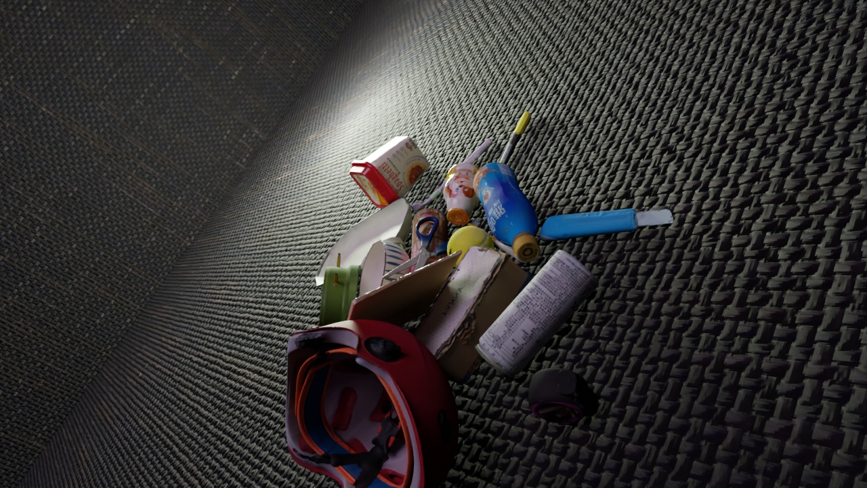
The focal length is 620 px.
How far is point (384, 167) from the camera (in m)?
1.18
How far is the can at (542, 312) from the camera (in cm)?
68.5
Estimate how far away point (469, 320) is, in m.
0.76
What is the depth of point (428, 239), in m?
0.94
